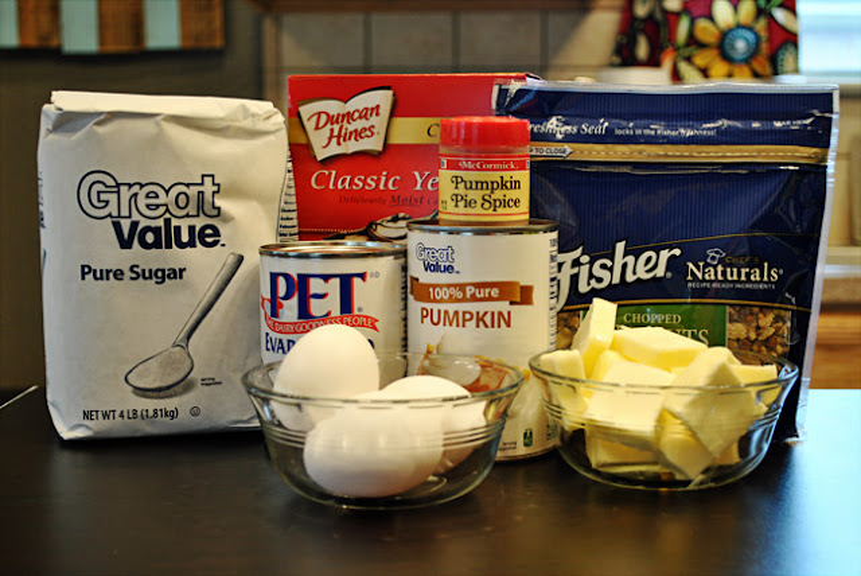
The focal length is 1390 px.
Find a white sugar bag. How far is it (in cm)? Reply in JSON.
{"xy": [156, 256], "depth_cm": 70.2}
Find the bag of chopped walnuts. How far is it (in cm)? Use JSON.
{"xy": [688, 209], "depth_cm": 70.4}
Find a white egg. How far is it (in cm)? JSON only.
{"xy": [371, 451], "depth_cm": 58.1}
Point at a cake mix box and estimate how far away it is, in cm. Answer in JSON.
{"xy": [374, 146], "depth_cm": 75.0}
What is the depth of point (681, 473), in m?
0.618
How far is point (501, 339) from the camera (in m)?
0.648
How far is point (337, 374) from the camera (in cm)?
60.6
